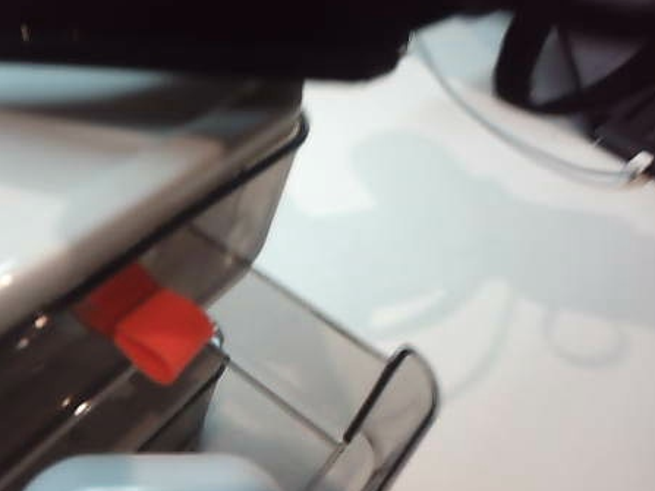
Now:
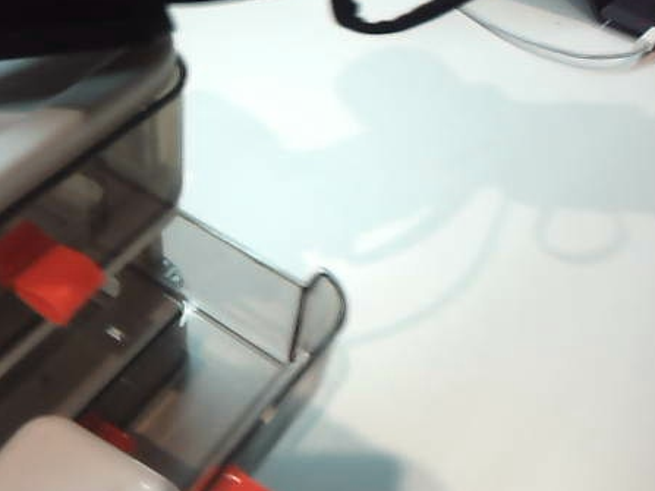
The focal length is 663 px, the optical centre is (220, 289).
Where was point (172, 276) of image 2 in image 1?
[214, 333]
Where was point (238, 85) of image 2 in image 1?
hidden
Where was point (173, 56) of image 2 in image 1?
[302, 104]
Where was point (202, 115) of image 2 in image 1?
hidden
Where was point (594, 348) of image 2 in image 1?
[604, 456]
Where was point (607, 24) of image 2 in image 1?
[598, 142]
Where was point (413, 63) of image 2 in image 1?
[422, 150]
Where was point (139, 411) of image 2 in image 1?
hidden
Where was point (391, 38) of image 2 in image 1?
[403, 123]
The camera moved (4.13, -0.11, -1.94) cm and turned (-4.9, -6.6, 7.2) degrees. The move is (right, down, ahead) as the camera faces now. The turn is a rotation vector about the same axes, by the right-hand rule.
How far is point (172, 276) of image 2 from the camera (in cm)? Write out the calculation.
Match in image 1: (214, 333)
Lens distortion: small
With the camera's turn undone = (214, 333) rotated by (4.9, 6.6, -7.2) degrees = (292, 272)
Disparity in x = 292 - 172 = 120 px
Pixels from centre = 292 - 220 = 72 px
Depth = (focal length * move right - pixels from centre * move ahead) / disparity = (663 * 4.13 - 72 * (-1.94)) / 120 = (2738.19 - (-139.68)) / 120 = 2877.87 / 120 = 24.0 cm
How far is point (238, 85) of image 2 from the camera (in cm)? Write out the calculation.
Match in image 1: hidden, so can't triangulate
Depth ≈ 40.6 cm
